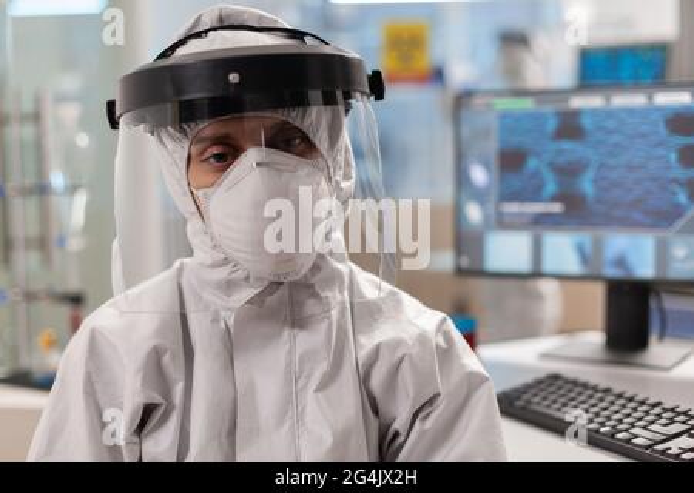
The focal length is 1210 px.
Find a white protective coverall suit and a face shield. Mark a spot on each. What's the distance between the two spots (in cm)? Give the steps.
White protective coverall suit: at (266, 353), depth ≈ 122.1 cm
Face shield: at (247, 165), depth ≈ 118.2 cm
Offset across the image ≈ 18.8 cm
Depth offset = 122.1 − 118.2 = 3.9 cm
Total distance = √(offset across the image² + depth offset²) = √(18.8² + 3.9²) = 19.2 cm
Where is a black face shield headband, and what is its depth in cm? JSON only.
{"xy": [239, 80], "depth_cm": 111.9}
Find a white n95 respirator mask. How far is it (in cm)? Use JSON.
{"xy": [267, 213], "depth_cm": 117.8}
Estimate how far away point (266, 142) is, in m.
1.193
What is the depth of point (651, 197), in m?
1.697
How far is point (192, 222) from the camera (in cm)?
125.9
